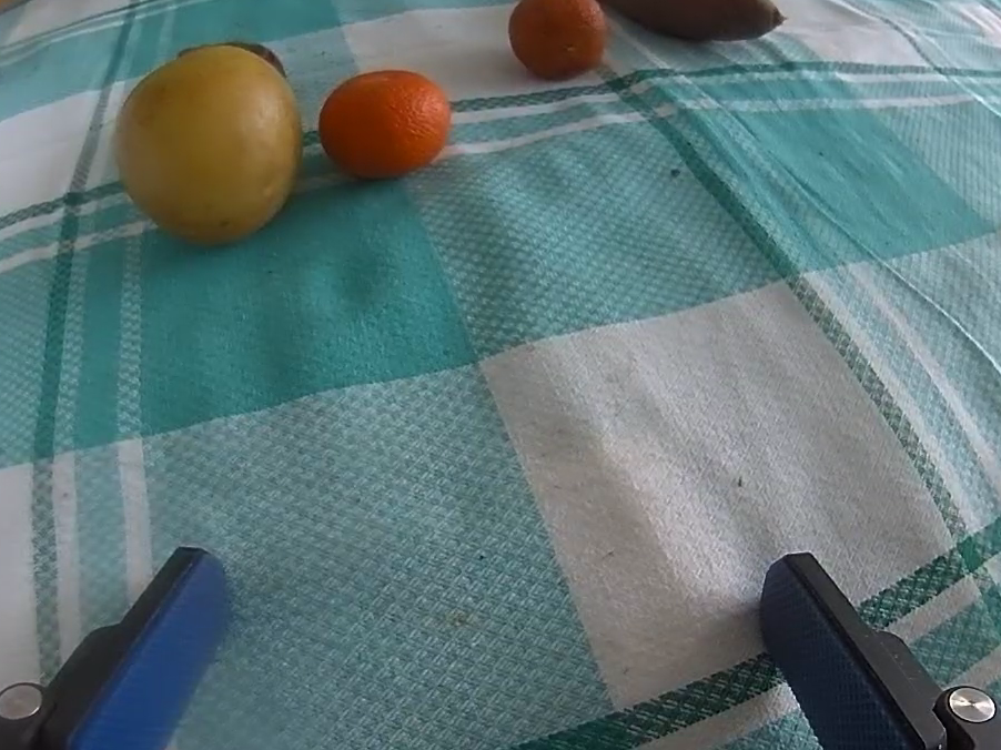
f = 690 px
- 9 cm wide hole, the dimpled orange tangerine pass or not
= yes
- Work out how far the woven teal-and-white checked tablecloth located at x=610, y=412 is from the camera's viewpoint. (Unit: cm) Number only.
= 13.4
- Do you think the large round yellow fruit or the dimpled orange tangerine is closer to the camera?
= large round yellow fruit
